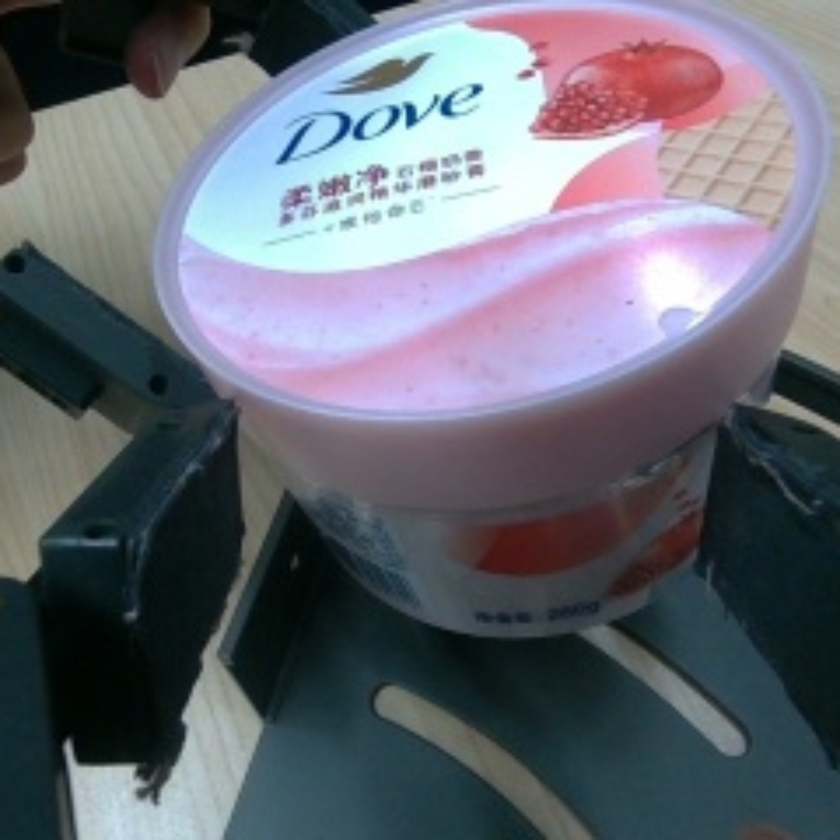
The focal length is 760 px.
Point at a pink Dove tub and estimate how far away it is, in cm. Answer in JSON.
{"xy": [484, 250], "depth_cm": 8.6}
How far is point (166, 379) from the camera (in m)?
0.120
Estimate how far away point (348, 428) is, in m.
0.078
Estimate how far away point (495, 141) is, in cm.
9.5
